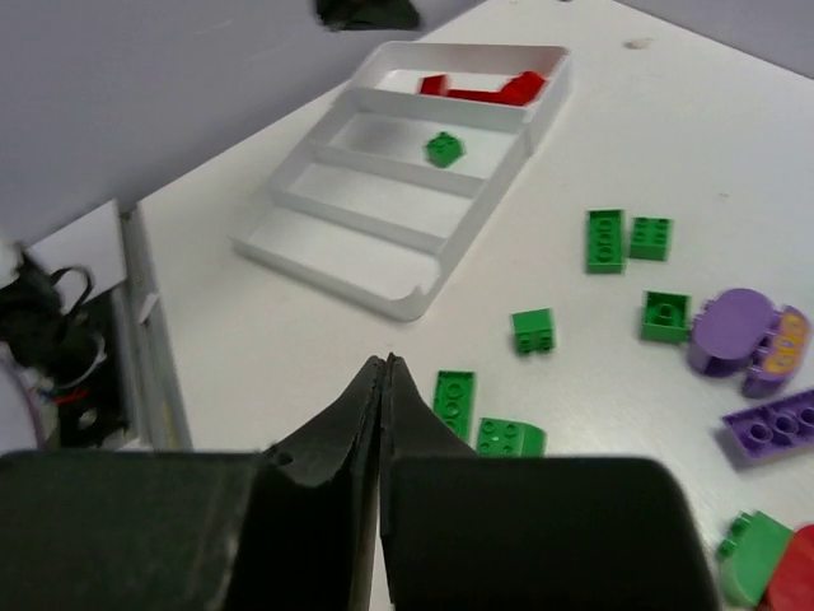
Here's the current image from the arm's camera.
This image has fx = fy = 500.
1. If this image were displayed mirrored, would the green lego near (751, 553) show up on the left or right half?
Left.
2. For a narrow frame that holds only half the photo, left or right, which half should go in so the purple brick near (770, 429) is excluded?
Left.
3. Which border of the frame, left or right, lies furthest from the purple brick near (770, 429)?
Left.
4. If the camera were rotated 180 degrees about its viewing axis, would the green lego near (751, 553) appear to the left of the gripper?
Yes.
